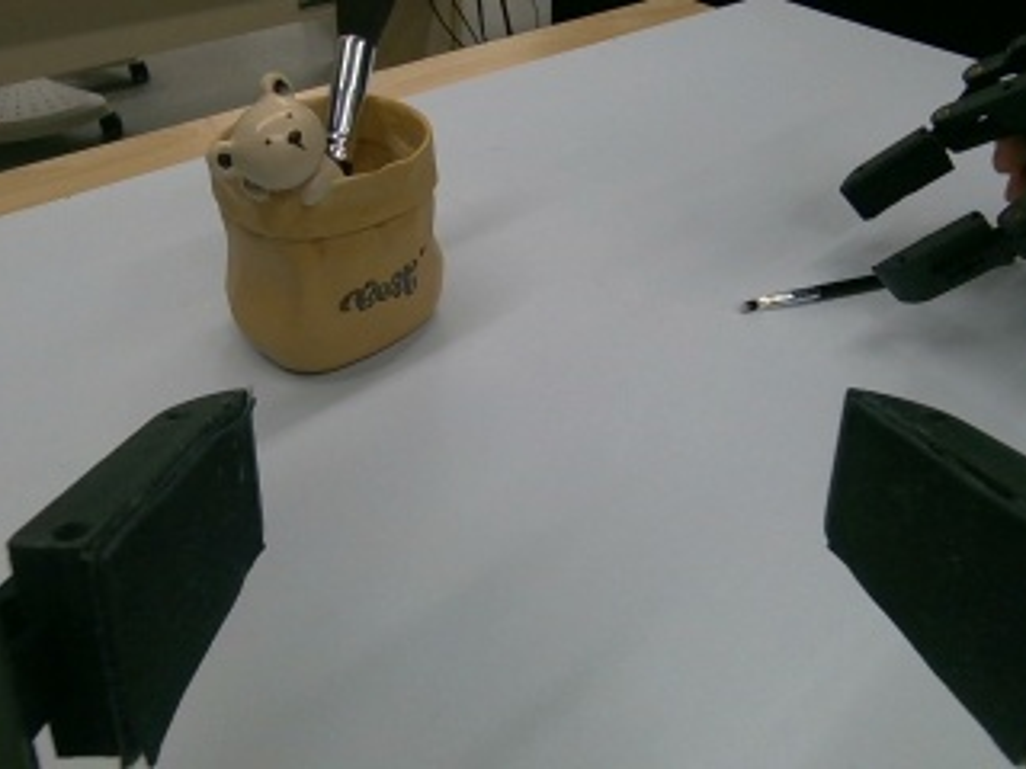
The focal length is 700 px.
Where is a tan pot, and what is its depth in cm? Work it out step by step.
Position in the image: (338, 261)
Edge pixels: (228, 250), (431, 222)
Apparent size = √((431 − 228)² + (250 − 222)²) = 205 px
Actual size ≈ 7.3 cm
Depth = focal length × actual size ÷ apparent size = 700 × 7.3 ÷ 205 = 24.9 cm
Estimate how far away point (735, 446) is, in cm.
24.6
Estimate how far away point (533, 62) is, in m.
0.50
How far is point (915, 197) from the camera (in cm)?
37.1
